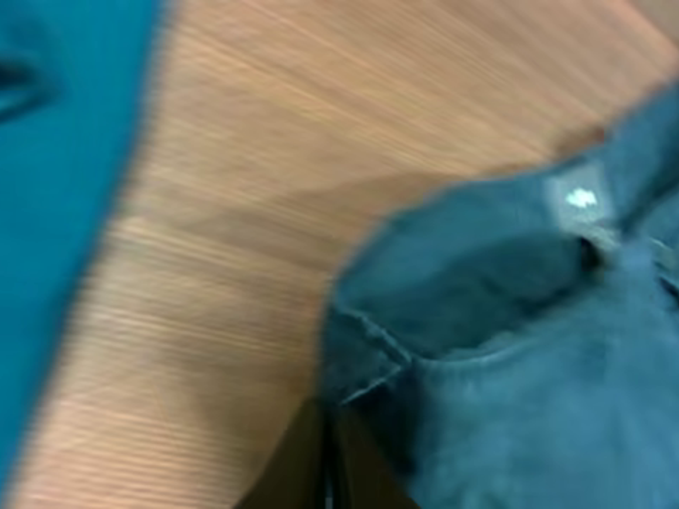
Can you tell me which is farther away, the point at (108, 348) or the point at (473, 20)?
The point at (473, 20).
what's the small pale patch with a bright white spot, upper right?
It looks like a label or tag on the fabric.
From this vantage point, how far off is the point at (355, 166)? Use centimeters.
About 18.0cm.
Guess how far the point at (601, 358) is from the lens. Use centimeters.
About 22.4cm.
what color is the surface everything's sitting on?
It's a light brown, tan sort of color.
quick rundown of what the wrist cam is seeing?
A bunched-up piece of blue fabric lies on a wood-grain surface at the right, with a smoother teal area along the left edge. Dark gripper tips poke in at the bottom, and the picture is pretty blurry.
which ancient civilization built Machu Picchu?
The Inca built Machu Picchu, in the 15th century.
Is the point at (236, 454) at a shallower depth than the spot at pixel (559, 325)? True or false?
True.
